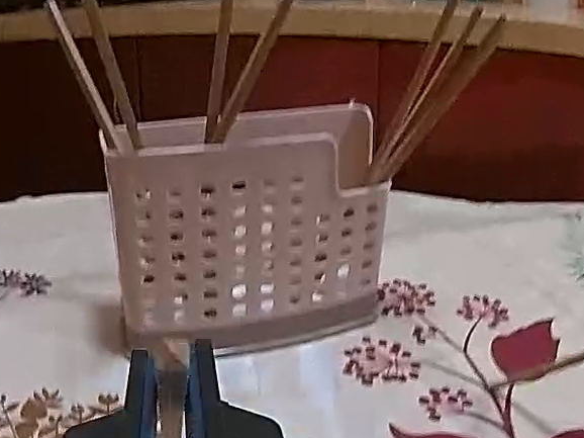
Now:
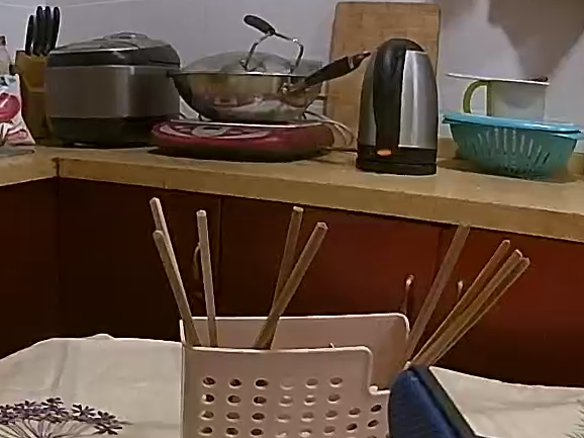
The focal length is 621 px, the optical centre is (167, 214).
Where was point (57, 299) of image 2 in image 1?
out of view
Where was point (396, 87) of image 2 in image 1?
out of view
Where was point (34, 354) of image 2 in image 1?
out of view
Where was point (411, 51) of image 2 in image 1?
out of view
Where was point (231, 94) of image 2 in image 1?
out of view
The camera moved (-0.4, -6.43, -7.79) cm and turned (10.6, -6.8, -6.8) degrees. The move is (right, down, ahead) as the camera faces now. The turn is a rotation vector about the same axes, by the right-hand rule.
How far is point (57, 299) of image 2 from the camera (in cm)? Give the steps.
In image 1: out of view, so can't triangulate
Depth by eye ≈ 126.1 cm
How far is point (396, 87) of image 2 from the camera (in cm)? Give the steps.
In image 1: out of view, so can't triangulate
Depth by eye ≈ 97.2 cm
